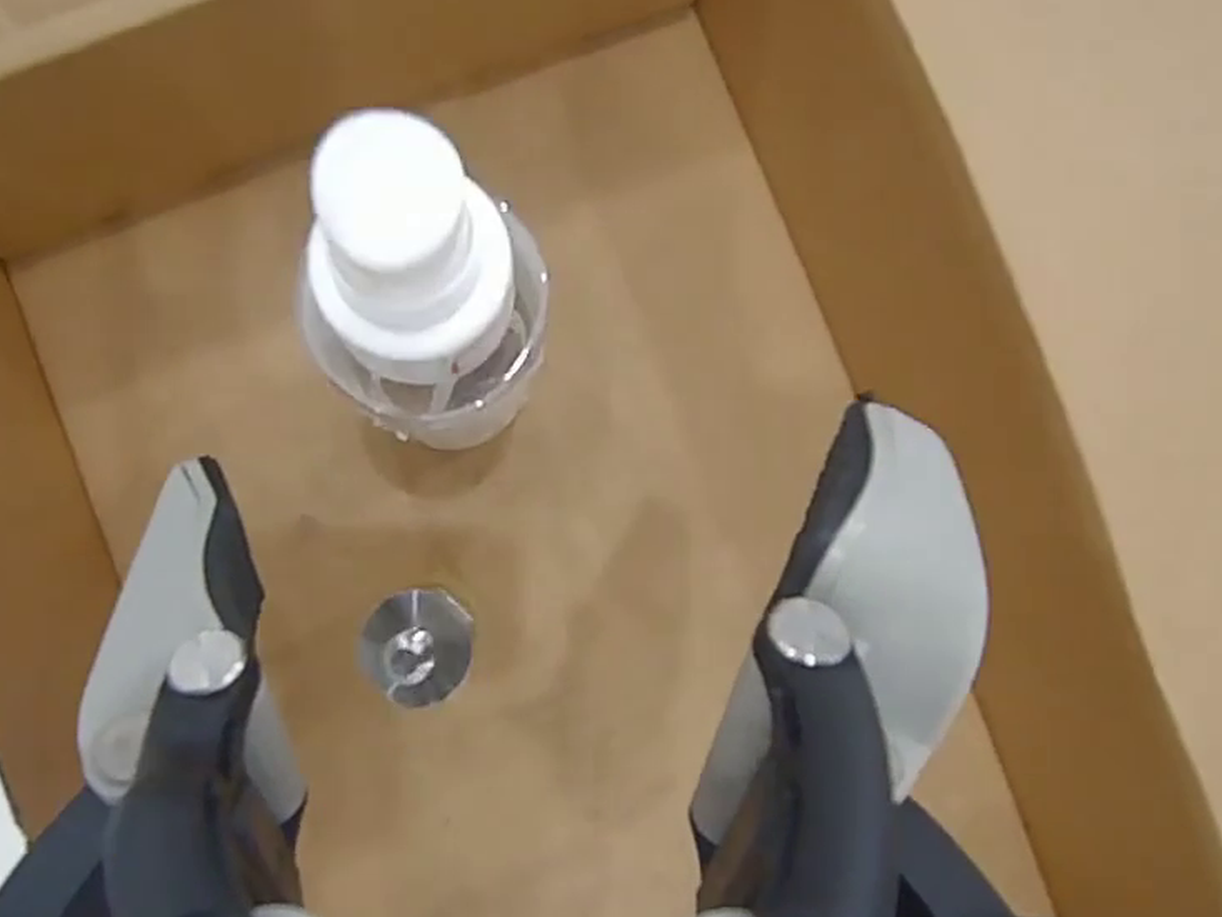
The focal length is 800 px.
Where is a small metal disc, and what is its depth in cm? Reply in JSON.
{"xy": [410, 651], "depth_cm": 21.0}
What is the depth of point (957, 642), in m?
0.09
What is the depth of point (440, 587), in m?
0.21
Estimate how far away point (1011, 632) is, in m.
0.19
